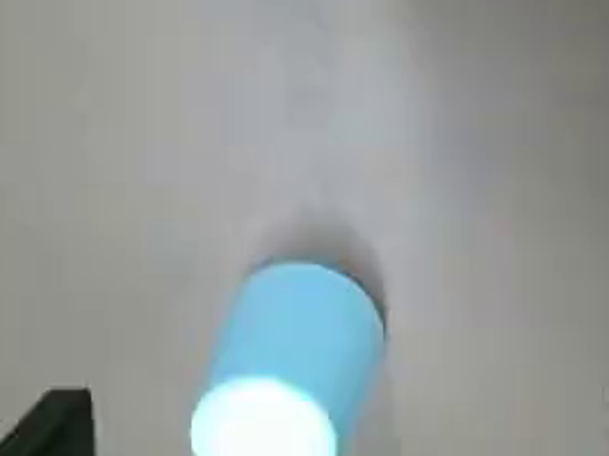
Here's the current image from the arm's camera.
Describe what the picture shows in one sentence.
A light blue cylindrical object with a bright white end sits on a plain grey surface, with a dark part visible in the lower left corner.

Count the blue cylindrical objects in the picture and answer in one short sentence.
There is one blue cylindrical object.

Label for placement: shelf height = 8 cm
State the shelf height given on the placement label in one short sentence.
The shelf height is 8 cm.

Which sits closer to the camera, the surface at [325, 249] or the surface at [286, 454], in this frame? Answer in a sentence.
That's the surface at [286, 454].

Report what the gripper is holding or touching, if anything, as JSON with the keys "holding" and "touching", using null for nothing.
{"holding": null, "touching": null}

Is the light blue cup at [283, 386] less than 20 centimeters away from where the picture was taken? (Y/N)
N.

